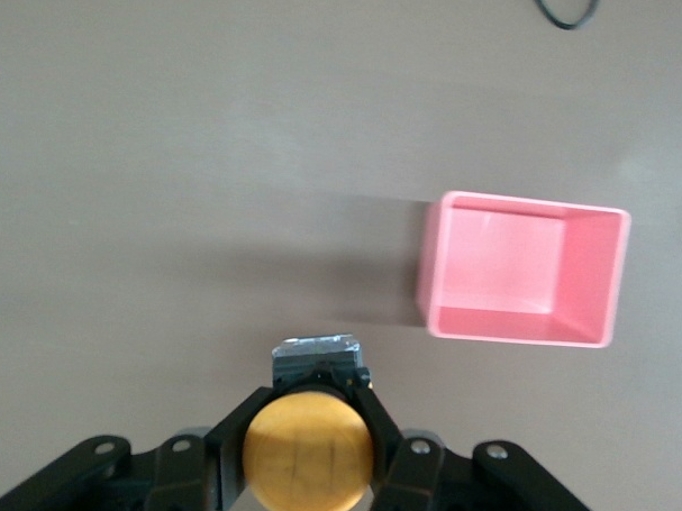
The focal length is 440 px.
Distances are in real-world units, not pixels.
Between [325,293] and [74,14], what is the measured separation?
0.30m

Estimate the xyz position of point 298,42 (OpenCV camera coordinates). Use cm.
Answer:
(-3.5, -17.8, 35.9)

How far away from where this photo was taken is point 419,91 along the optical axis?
371 mm

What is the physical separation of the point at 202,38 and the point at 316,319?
0.831 feet

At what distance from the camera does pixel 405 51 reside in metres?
0.37

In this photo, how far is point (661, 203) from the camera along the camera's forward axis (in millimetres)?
400

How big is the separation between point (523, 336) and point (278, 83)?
0.29m

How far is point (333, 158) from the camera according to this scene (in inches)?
14.65

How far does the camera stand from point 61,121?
351 millimetres

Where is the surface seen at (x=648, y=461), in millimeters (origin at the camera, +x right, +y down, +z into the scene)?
(310, 207, 431)

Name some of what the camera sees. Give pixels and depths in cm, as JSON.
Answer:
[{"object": "yellow button", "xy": [308, 454], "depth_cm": 12.2}]

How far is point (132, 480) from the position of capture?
0.11 metres

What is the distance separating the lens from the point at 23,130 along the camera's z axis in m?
0.35

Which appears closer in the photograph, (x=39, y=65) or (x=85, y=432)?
(x=39, y=65)

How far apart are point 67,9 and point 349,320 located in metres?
0.34

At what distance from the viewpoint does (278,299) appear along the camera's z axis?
0.38 m

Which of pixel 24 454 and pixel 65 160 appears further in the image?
pixel 24 454

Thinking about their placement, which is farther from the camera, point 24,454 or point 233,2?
point 24,454
